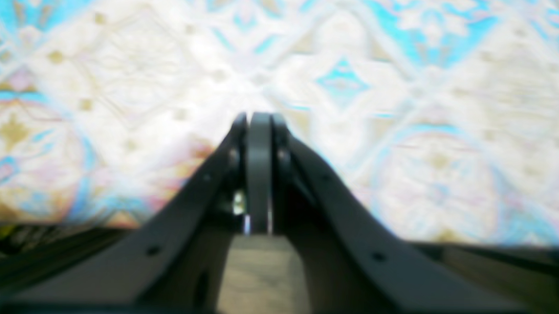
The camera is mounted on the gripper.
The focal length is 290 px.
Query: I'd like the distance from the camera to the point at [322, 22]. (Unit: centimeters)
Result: 18.3
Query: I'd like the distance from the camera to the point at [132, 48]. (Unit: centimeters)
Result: 16.5
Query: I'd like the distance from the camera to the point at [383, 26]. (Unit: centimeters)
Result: 18.9
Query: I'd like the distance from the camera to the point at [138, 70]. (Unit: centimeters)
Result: 16.4
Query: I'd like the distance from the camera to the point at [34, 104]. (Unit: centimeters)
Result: 15.4
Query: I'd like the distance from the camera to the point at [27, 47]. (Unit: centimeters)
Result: 15.6
